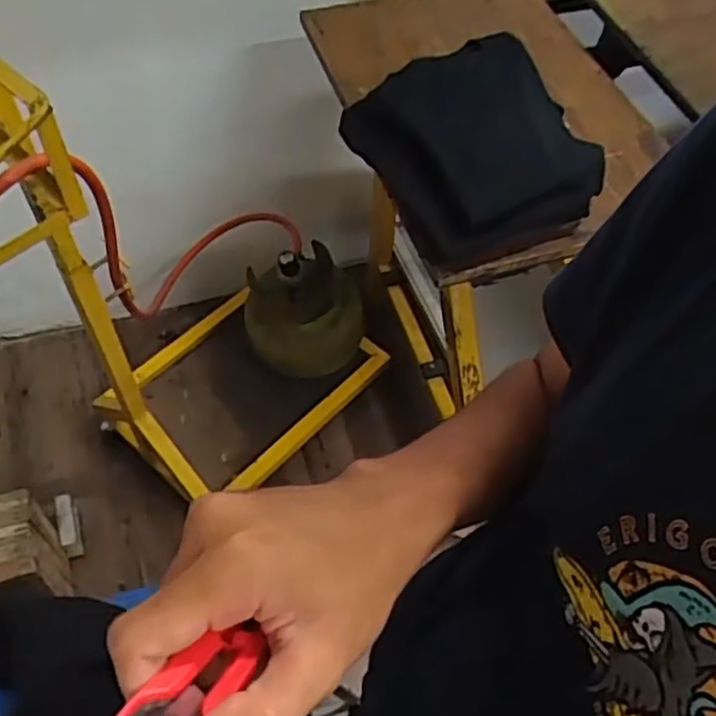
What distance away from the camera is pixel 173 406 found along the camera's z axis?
1652mm

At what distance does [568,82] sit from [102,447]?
119.9cm

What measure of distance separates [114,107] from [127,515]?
2.716 feet

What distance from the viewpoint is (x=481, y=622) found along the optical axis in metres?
0.419

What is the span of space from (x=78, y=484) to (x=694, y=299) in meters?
1.536

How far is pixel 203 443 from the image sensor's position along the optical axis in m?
1.596

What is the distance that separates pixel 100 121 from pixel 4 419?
747mm

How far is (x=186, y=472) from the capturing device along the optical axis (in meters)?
1.507

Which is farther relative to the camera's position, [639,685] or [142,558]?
[142,558]

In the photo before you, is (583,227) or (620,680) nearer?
(620,680)

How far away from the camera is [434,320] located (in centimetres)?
172.3

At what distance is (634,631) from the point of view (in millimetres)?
290

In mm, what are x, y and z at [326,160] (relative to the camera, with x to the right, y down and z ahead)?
(-74, -462, 1753)

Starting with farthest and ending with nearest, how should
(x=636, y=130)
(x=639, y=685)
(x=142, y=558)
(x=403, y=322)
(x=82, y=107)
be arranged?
1. (x=403, y=322)
2. (x=142, y=558)
3. (x=82, y=107)
4. (x=636, y=130)
5. (x=639, y=685)

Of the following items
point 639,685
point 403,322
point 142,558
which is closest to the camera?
point 639,685

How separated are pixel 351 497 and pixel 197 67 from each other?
4.108ft

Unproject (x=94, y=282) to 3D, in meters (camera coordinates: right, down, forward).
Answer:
(-0.398, -0.114, 1.132)

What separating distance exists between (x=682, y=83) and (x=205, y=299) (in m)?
1.188

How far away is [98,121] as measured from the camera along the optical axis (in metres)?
1.413

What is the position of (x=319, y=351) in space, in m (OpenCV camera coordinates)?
(-0.082, -0.014, 1.600)

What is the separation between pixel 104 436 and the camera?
5.469 ft

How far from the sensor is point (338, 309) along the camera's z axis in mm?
1540

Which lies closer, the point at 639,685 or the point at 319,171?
the point at 639,685
